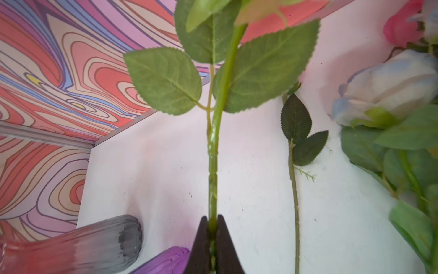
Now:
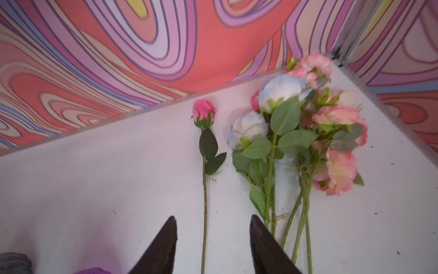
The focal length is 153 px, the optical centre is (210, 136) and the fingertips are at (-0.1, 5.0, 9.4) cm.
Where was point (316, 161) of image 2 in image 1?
out of view
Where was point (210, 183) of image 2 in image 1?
[302, 178]
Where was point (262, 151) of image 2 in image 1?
[428, 136]
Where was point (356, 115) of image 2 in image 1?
out of view
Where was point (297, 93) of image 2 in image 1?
out of view
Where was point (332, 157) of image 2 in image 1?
out of view
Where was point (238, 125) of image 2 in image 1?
[362, 87]
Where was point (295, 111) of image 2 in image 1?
out of view
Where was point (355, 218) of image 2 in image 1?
out of view
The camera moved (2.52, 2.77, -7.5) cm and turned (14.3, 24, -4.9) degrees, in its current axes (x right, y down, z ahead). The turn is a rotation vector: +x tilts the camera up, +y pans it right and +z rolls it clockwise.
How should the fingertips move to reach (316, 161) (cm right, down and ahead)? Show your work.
Same point in image 1: out of view, so can't triangulate
Estimated depth ≈ 22.7 cm
Right of the camera ≈ 15.9 cm
Down from the camera ≈ 3.4 cm
From the fingertips = (right, down, depth) - fingertips = (15.9, 3.4, 22.7) - (-0.1, 5.0, 9.4) = (16.0, -1.6, 13.3) cm
Would closing now pinch that exact spot? no
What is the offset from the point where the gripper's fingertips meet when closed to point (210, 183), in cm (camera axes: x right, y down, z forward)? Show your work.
Same point in image 1: (302, 178)
Lens distortion: small
Without the rotation = (302, 178) rotated by (-14.3, -24, 4.9) degrees = (228, 219)
Disparity in y = 219 - 183 = 36 px
Pixels from centre = 219 - 136 = 83 px
Depth = (focal length × move down - pixels from centre × move ahead) / disparity = (153 × 2.77 - 83 × (-7.5)) / 36 = (423.81 - (-622.5)) / 36 = 1046.31 / 36 = 29.1 cm
Right of the camera ≈ 0.1 cm
Down from the camera ≈ 8.3 cm
From the fingertips = (right, down, depth) - fingertips = (0.1, 8.3, 29.1) - (-0.1, 5.0, 9.4) = (0.2, 3.3, 19.7) cm
Would closing now pinch that exact spot? no
